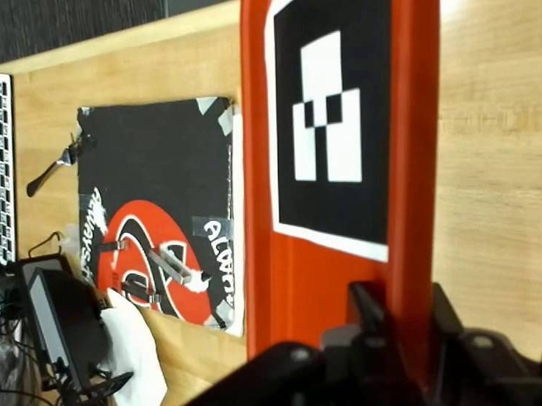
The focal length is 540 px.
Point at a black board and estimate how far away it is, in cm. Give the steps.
Location: (156, 147)
Edge pixels: (155, 103), (165, 314)
Apparent span = √((165 − 155)² + (314 − 103)²) = 211 px
Actual span ≈ 21.6 cm
Distance from the camera = focal length × actual span ÷ apparent span = 540 × 21.6 ÷ 211 = 55.3 cm
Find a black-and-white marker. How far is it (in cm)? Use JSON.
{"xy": [333, 124], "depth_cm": 18.4}
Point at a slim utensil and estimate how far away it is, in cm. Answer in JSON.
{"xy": [49, 172], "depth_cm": 73.0}
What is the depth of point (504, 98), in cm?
31.9
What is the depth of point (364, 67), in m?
0.162
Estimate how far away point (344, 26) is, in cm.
17.1
